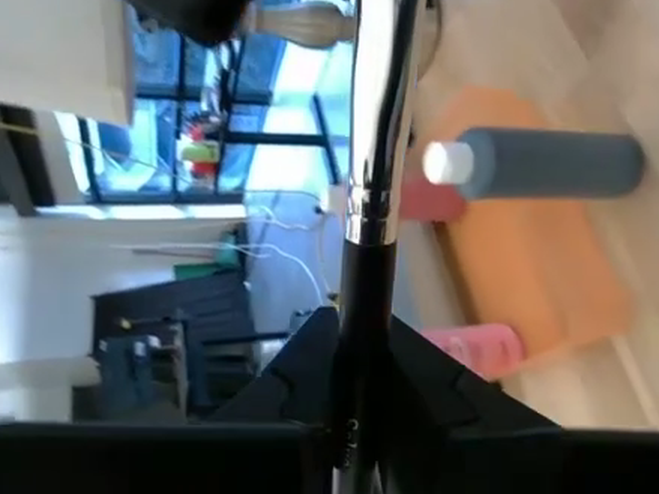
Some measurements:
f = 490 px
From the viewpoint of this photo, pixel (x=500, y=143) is 32 cm away.
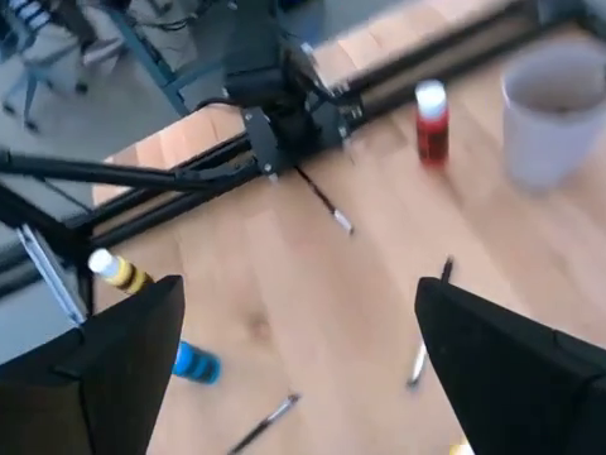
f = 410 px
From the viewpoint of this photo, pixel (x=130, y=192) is 60 cm away.
